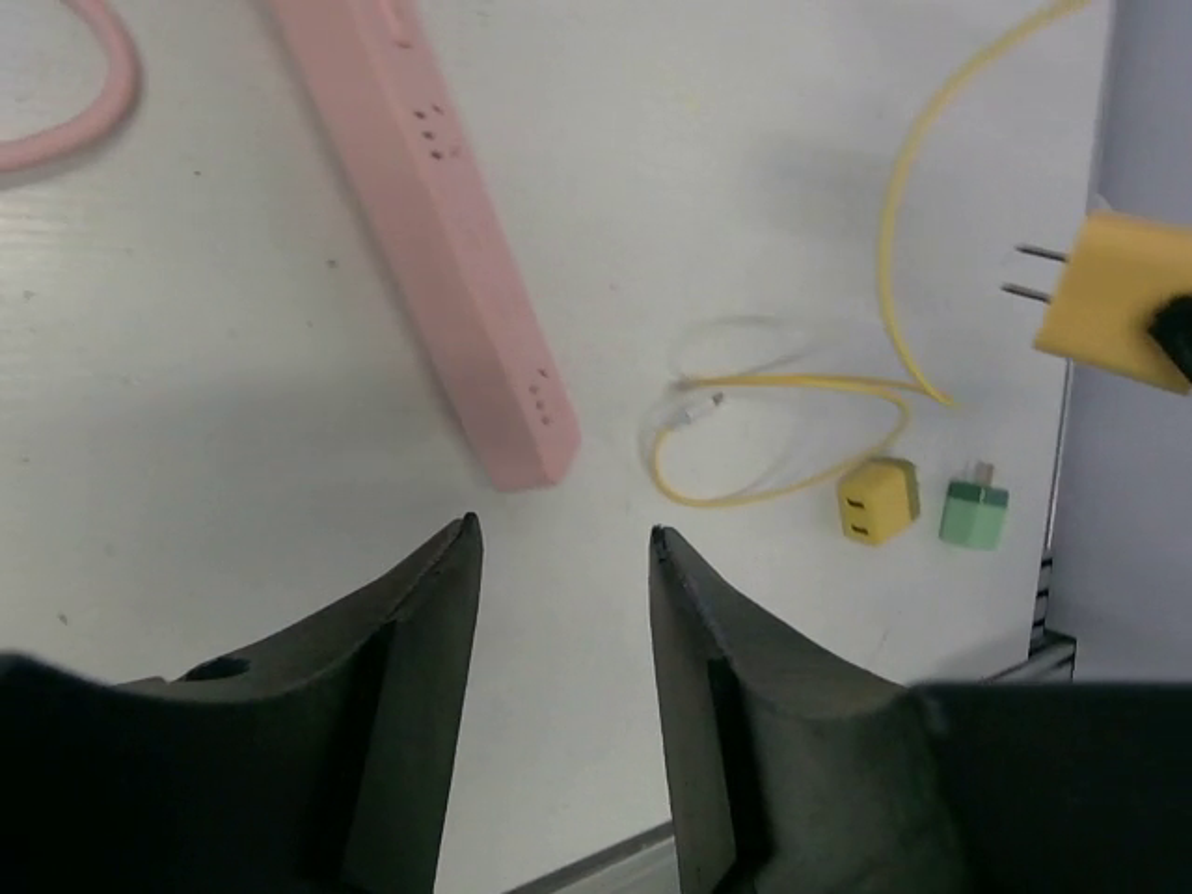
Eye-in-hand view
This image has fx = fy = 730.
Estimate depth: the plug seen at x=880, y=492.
42.9 centimeters
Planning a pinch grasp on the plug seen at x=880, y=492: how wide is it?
4.8 centimeters
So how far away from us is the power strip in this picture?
22.0 centimeters
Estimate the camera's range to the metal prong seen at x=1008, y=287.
52.8 centimeters
